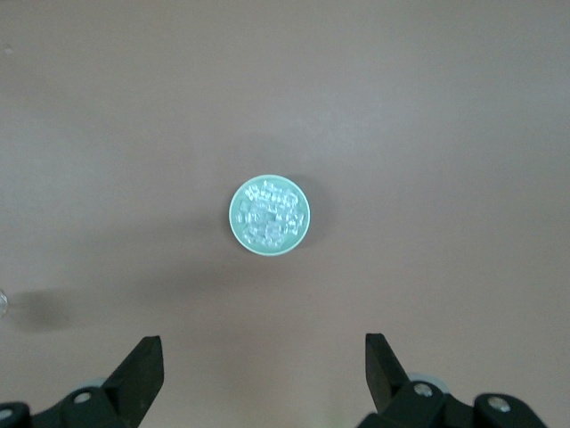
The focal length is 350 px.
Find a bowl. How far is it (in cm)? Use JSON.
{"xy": [270, 214], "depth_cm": 59.4}
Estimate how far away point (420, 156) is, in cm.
61.4
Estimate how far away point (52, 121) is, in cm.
60.3
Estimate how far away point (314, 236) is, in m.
0.633
